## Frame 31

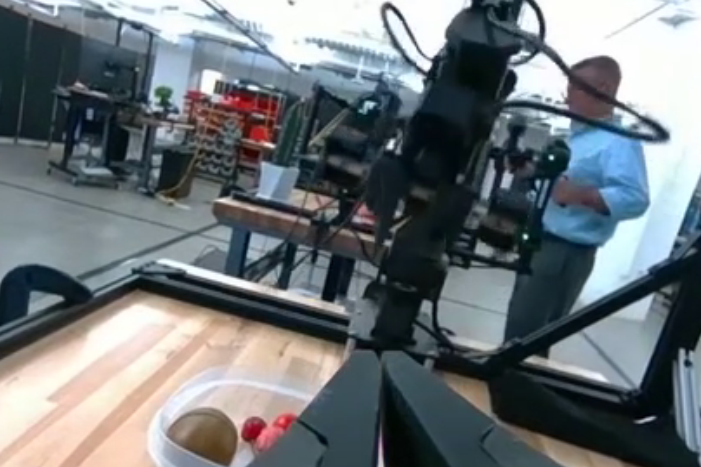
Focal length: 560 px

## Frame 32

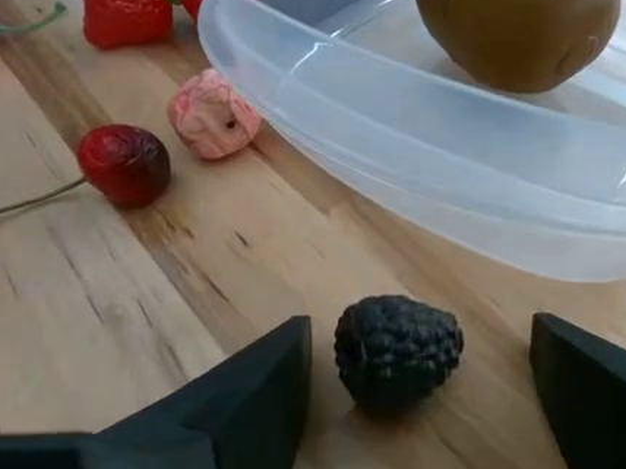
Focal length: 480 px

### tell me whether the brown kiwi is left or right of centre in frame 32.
right

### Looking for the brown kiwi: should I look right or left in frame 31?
left

